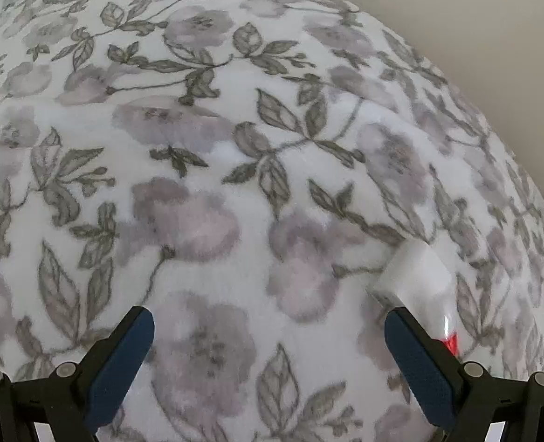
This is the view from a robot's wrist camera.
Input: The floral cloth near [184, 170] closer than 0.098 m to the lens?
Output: No.
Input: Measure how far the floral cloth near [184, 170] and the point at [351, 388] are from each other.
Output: 172 mm.
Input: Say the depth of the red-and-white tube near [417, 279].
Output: 153 mm.
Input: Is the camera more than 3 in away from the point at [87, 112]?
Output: Yes.
